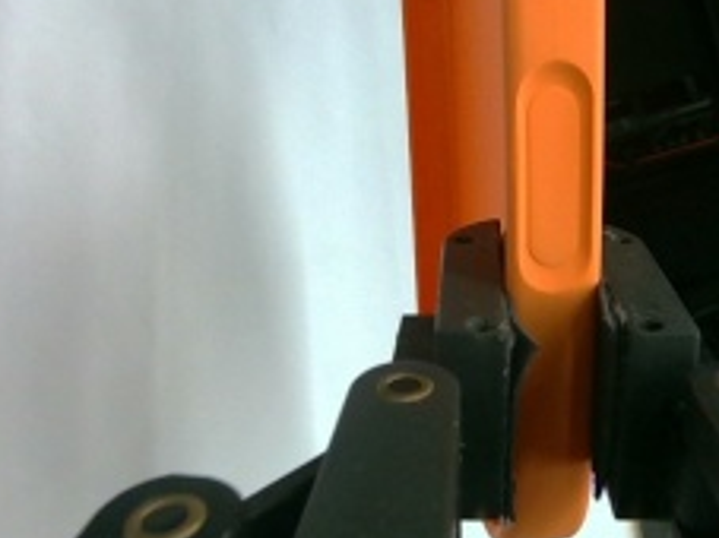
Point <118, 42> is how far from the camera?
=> I'd say 7.1 in.
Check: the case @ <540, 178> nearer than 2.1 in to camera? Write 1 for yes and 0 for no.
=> 0
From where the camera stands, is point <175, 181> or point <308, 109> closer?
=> Point <175, 181>, by the look of it.
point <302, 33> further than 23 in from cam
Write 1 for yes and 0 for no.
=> 0
